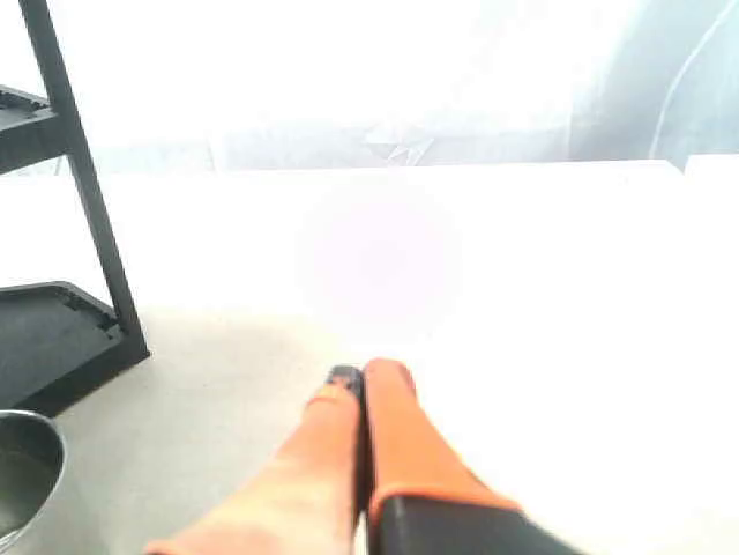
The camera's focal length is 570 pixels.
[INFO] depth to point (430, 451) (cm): 8
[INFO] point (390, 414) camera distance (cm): 9
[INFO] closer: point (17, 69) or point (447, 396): point (447, 396)
